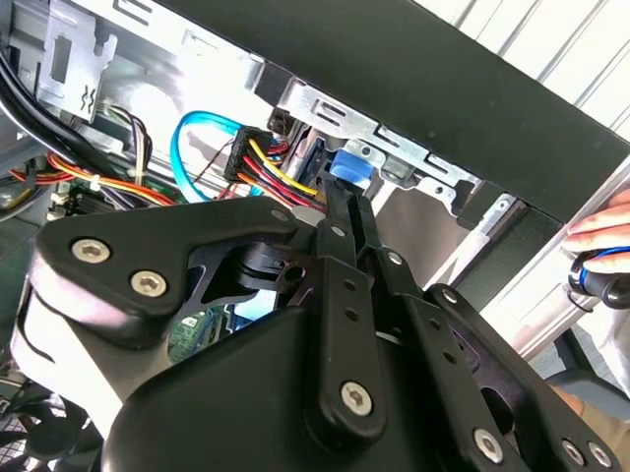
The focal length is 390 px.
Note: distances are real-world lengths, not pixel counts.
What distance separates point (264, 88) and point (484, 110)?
0.07m

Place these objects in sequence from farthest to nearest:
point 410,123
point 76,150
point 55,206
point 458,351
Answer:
point 55,206 > point 76,150 > point 410,123 > point 458,351

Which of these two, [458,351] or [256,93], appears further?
[256,93]

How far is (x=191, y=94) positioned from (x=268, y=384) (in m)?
0.28

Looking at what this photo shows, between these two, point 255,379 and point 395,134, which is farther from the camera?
point 395,134

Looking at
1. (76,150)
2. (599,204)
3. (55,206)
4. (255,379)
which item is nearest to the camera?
(255,379)

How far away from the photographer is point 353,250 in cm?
11.8

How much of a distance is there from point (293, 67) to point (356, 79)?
20 millimetres

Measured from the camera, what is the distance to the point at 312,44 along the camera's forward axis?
4.72 inches

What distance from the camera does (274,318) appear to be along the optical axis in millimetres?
84

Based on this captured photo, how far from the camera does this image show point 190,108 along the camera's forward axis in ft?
0.98

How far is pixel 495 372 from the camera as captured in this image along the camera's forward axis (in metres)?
0.10

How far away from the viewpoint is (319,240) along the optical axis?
0.12 m

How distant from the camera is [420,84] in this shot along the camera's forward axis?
0.412ft

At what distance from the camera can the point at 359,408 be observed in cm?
6.4

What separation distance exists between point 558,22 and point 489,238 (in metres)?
0.21

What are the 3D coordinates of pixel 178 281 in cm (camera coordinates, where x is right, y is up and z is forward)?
(-2.6, -0.9, 7.4)

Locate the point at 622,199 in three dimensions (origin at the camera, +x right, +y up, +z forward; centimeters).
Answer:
(26.2, 3.0, 32.7)

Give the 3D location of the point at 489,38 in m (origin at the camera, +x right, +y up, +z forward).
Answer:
(0.126, 0.141, 0.277)

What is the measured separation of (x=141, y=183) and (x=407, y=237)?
0.601ft

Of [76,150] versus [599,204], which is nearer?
[76,150]

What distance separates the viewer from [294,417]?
64 mm
